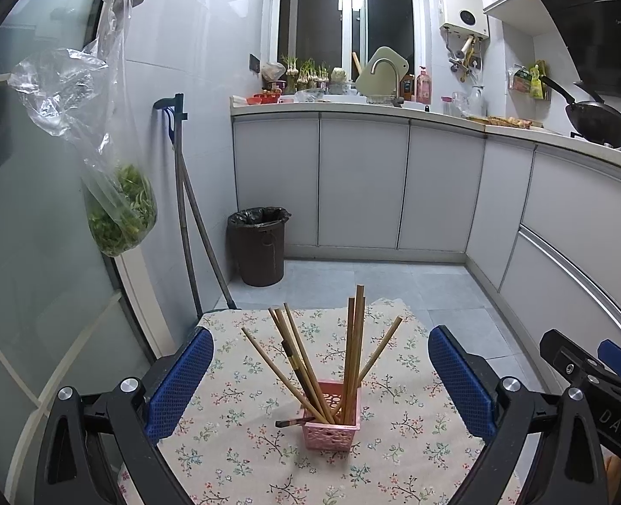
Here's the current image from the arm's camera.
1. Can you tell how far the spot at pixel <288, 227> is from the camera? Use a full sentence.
The depth of the spot at pixel <288, 227> is 132.2cm.
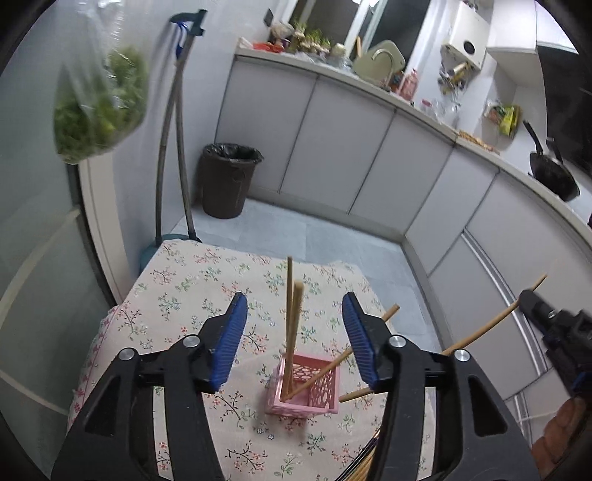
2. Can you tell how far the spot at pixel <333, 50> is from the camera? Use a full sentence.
The depth of the spot at pixel <333, 50> is 115.2cm.
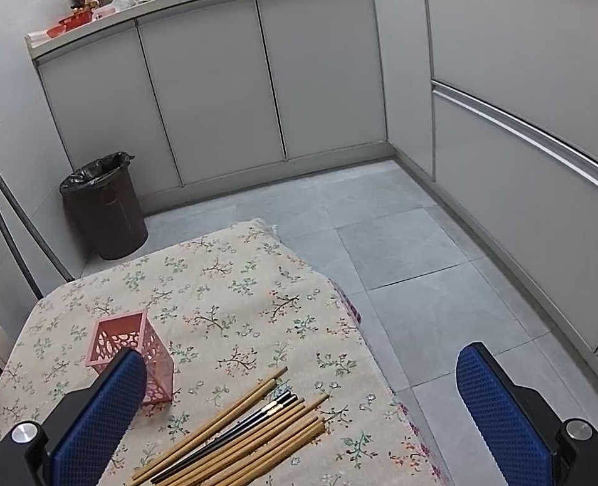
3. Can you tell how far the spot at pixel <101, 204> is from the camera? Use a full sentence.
The depth of the spot at pixel <101, 204> is 113.0cm.
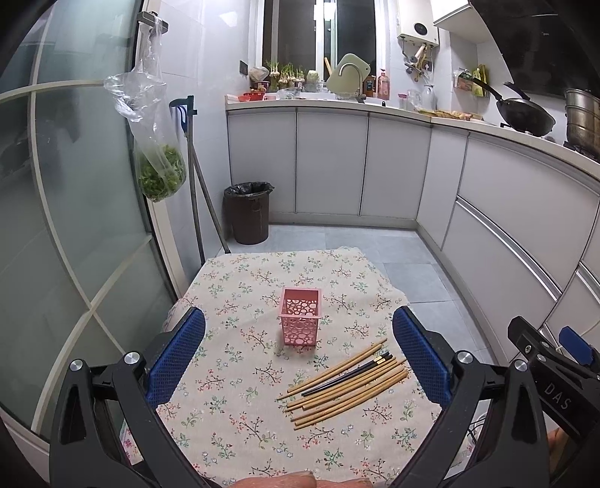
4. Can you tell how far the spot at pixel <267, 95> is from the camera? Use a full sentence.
The depth of the spot at pixel <267, 95> is 148.5cm.
